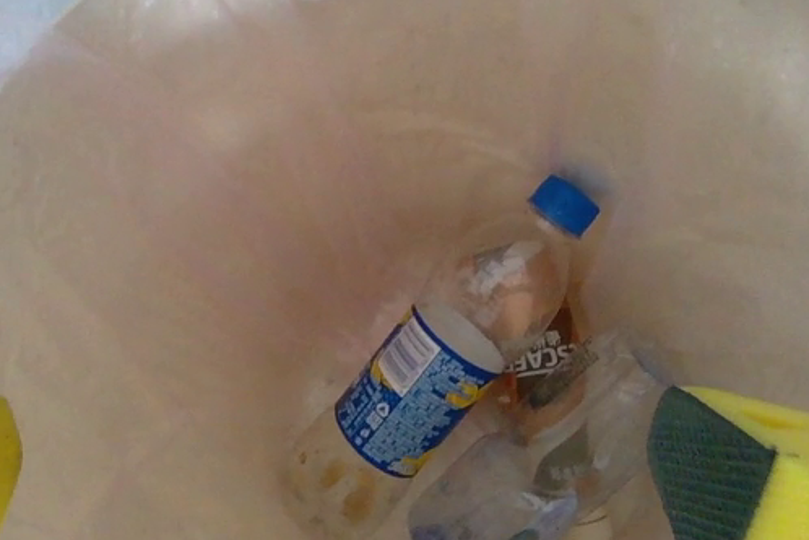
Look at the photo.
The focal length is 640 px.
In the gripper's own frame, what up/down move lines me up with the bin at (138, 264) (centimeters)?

down 6.6cm

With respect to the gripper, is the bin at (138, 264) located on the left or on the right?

left

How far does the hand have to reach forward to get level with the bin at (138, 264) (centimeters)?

14.2cm

